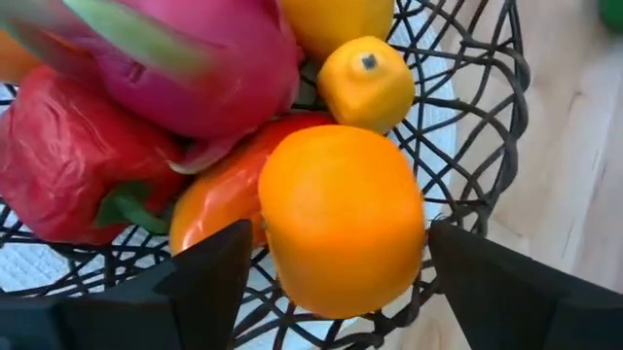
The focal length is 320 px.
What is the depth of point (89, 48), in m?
0.119
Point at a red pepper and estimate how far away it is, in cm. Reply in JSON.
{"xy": [67, 166], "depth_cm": 13.1}
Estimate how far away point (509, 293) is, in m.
0.069
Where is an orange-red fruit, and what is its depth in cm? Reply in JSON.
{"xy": [210, 219], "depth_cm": 15.7}
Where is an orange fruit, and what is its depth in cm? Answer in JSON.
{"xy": [340, 219], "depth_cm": 10.2}
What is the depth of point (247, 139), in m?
0.166
